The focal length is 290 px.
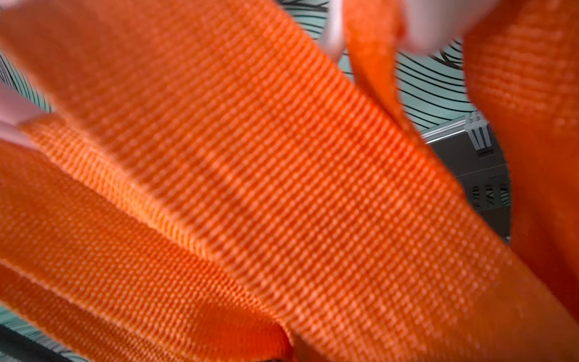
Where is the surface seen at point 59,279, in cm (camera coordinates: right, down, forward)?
(-6.1, 2.5, 8.5)

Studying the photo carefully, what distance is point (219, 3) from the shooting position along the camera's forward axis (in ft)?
0.190

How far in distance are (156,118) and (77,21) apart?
0.063 feet

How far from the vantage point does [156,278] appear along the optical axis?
88mm

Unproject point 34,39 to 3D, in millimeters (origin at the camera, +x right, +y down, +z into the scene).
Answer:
(-40, -21, 53)

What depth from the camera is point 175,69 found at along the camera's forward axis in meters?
0.055

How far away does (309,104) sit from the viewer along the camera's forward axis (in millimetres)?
57

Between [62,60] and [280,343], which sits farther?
[280,343]

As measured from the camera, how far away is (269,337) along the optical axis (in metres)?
0.086

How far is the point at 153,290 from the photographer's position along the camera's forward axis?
3.42 inches

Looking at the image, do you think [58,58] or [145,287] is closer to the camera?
[58,58]

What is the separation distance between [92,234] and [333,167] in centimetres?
7.5

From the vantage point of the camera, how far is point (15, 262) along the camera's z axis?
0.280 ft

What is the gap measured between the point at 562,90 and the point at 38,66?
0.283ft

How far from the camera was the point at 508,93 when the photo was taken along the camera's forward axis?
5.0 centimetres

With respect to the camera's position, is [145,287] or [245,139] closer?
[245,139]

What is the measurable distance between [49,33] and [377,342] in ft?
0.256

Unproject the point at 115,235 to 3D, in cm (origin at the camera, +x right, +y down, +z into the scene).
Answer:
(-5.0, 1.5, 9.0)

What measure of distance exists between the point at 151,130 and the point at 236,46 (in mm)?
21

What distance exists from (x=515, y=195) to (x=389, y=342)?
0.044 meters

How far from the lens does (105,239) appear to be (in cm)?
9.0
